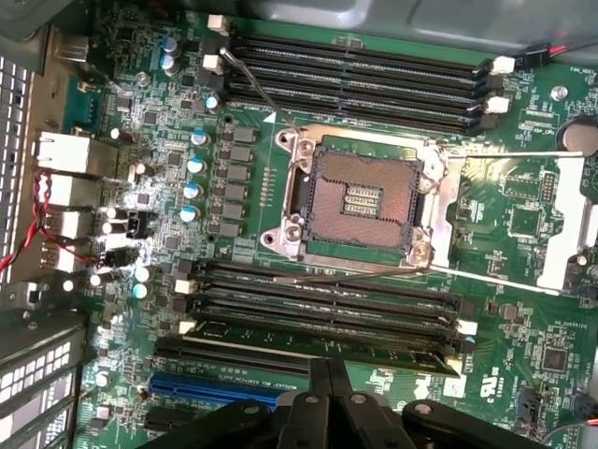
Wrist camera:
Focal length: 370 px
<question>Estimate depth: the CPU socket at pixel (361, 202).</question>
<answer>Approximately 204 mm</answer>
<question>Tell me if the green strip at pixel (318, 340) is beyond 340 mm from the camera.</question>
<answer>Nope</answer>
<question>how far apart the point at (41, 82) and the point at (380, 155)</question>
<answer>Approximately 173 mm</answer>
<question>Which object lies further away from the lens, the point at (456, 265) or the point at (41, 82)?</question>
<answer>The point at (456, 265)</answer>
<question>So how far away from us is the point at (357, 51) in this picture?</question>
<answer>Approximately 199 mm</answer>
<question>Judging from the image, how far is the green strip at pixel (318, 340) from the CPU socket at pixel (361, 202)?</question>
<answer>Approximately 78 mm</answer>
